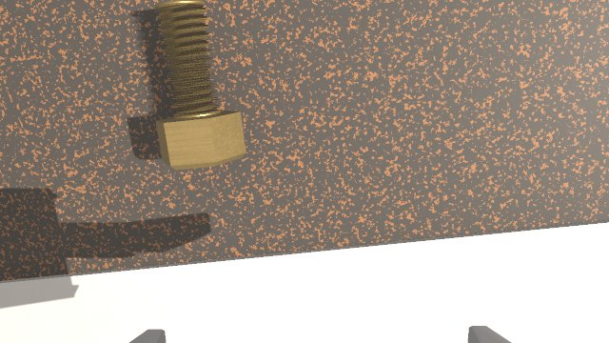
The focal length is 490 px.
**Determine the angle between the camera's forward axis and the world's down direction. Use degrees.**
13 deg

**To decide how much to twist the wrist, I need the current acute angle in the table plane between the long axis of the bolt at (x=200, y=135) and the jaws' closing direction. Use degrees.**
85 deg

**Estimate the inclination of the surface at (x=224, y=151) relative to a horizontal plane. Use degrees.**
60 deg

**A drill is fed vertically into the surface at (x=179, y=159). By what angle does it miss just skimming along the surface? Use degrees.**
90 deg

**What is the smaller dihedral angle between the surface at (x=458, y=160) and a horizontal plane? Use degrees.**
0 deg

